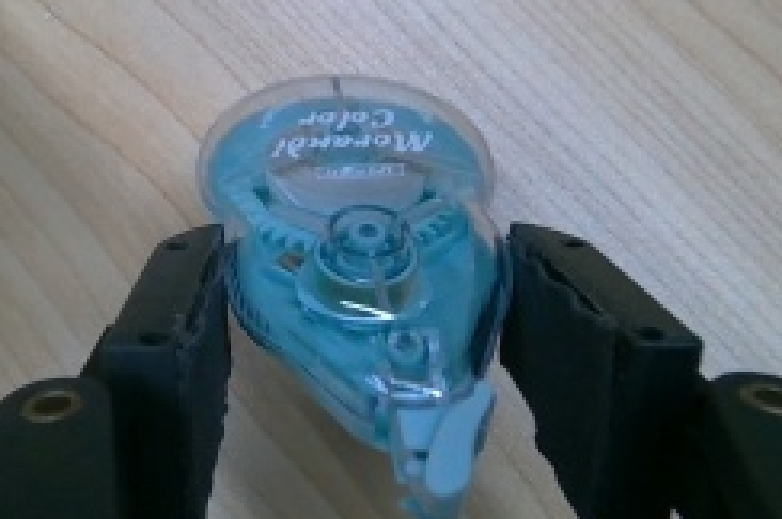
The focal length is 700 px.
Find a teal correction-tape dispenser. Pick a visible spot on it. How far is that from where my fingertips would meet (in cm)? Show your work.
Where the fingertips would meet: pixel (361, 267), depth ≈ 11.2 cm
Teal correction-tape dispenser: pixel (344, 158), depth ≈ 9.9 cm
Ahead = object depth - fingertip depth = 9.9 - 11.2 = -1.3 cm
Right of the fingertips ≈ -0.3 cm
Down from the fingertips ≈ -1.6 cm
Total distance = √(ahead² + right² + down²) = √((-1.3)² + (-0.3)² + (-1.6)²) = 2.1 cm
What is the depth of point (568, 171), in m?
0.146
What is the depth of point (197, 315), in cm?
7.9
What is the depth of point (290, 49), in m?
0.153
